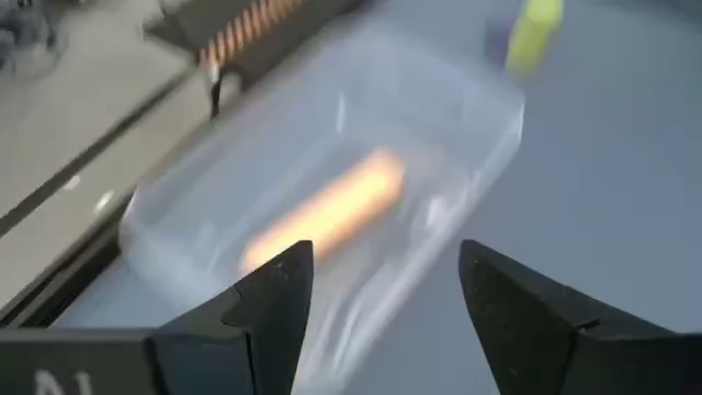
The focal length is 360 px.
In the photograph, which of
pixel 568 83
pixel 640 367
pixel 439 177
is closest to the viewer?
pixel 640 367

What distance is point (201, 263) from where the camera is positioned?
0.24 metres

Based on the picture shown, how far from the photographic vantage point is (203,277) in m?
0.24

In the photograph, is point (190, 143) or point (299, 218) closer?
point (299, 218)

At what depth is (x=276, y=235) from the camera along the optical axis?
0.23 meters

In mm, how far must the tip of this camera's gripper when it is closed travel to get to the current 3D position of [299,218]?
131

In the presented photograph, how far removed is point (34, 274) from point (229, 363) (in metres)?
0.27

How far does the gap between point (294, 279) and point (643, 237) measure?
25.7 cm

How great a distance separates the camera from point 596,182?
0.838ft

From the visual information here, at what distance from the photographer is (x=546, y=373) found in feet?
0.22

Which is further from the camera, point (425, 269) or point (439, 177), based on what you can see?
point (439, 177)

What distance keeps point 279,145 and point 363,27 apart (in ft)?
0.52

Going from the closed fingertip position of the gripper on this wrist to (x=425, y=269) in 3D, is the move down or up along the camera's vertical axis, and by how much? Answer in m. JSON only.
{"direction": "down", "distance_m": 0.026}

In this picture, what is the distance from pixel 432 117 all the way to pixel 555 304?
0.795 ft

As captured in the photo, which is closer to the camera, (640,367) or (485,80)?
(640,367)

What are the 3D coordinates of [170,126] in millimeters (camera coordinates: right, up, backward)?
(-155, 63, -299)

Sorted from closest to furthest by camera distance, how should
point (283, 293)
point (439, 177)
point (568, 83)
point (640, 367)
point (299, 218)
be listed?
point (640, 367), point (283, 293), point (299, 218), point (439, 177), point (568, 83)

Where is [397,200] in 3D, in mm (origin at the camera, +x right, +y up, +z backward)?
(31, 1, -254)

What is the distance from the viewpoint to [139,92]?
321mm

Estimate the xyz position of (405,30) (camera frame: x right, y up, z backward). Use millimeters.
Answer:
(50, 166, -344)

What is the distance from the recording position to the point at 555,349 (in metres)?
0.06

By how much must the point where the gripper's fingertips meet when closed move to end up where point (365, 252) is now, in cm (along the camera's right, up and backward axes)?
(-0.2, -1.6, -13.1)

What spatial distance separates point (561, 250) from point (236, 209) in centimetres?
22.7

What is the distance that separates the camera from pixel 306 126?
0.29 m

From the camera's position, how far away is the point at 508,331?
0.08 m

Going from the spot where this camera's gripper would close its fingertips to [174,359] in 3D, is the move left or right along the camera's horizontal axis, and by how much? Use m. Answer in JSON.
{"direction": "left", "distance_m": 0.030}
